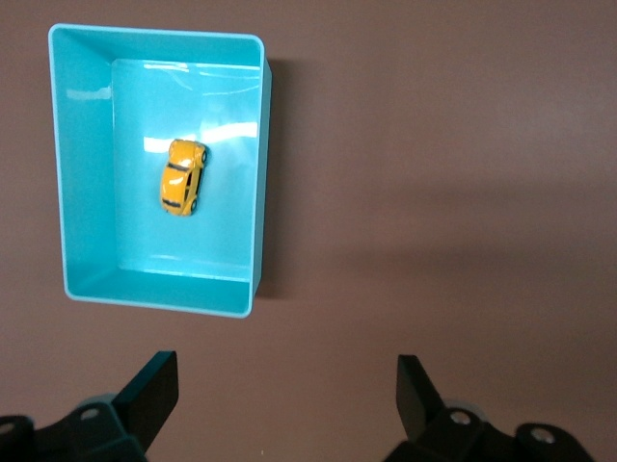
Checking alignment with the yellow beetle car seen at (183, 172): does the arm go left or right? left
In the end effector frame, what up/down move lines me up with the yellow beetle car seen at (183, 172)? up by 11.6 cm
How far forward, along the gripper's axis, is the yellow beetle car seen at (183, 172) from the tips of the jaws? 34.2 cm
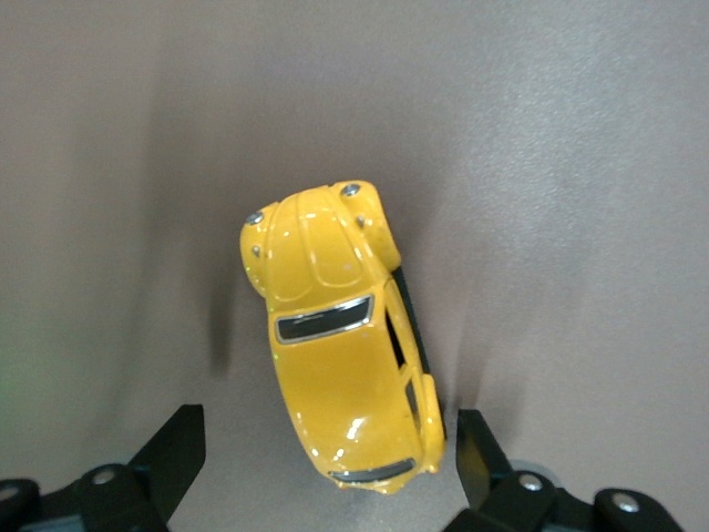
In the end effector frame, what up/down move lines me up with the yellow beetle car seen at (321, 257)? up by 6.9 cm
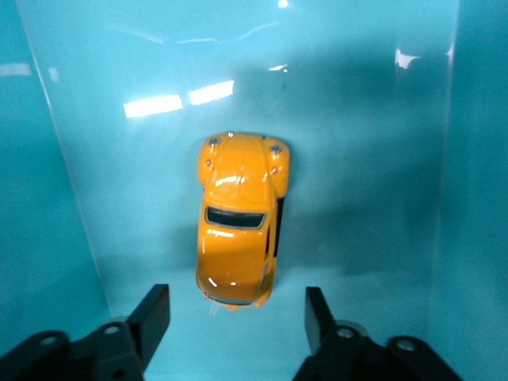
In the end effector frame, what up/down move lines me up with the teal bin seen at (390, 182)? up by 6.7 cm
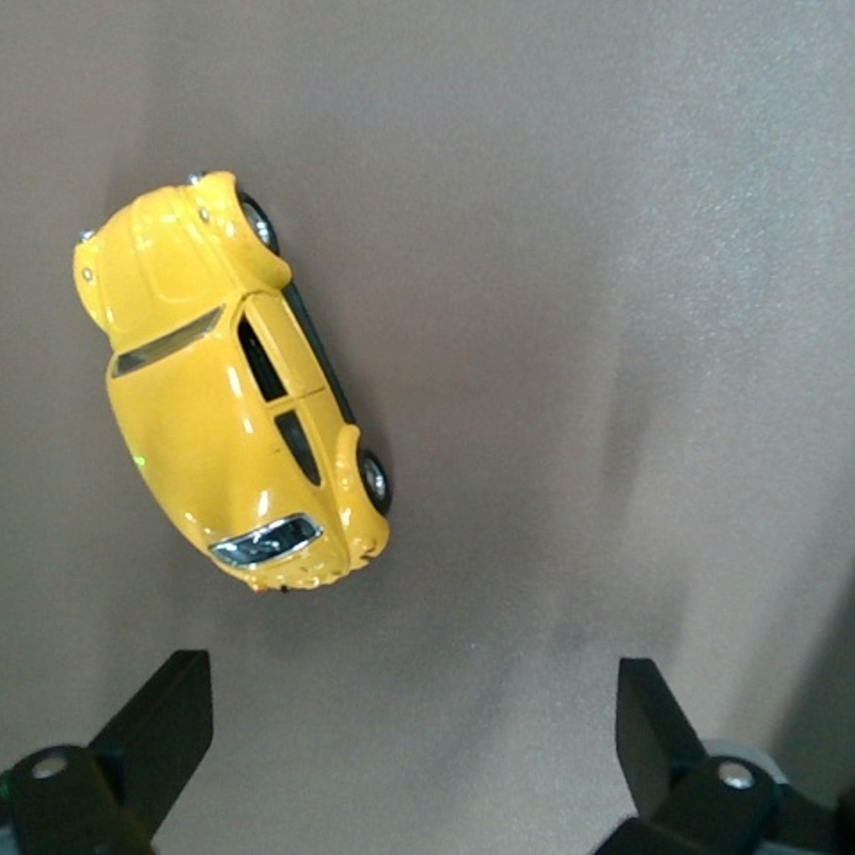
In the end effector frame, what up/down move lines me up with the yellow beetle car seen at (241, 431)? up by 6.4 cm
